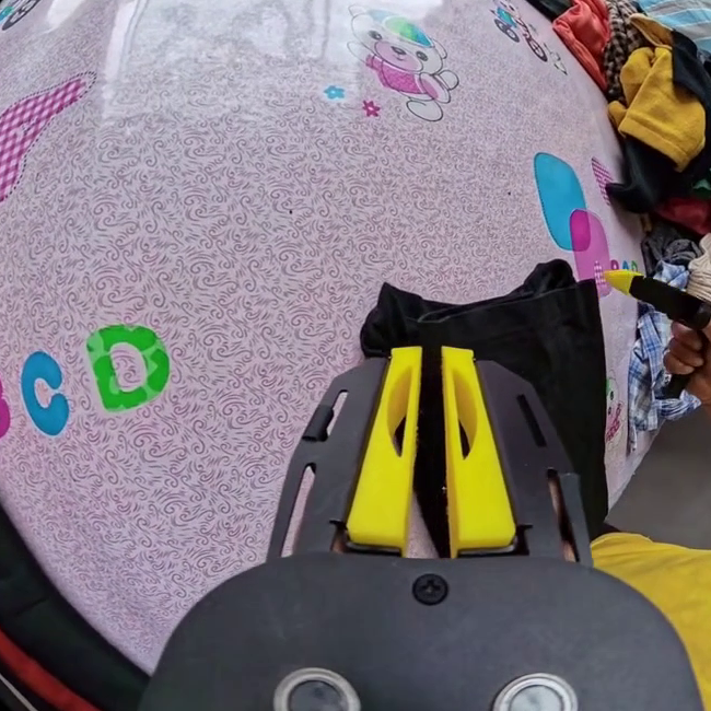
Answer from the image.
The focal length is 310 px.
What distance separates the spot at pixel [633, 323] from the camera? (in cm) 42.1 cm.
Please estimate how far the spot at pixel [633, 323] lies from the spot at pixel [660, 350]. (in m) 0.076 m.
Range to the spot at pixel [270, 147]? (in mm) 175 mm.
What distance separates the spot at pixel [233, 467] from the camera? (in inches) 6.9 in.
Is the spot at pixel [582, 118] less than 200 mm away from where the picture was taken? No.
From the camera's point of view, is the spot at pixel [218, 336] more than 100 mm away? Yes.
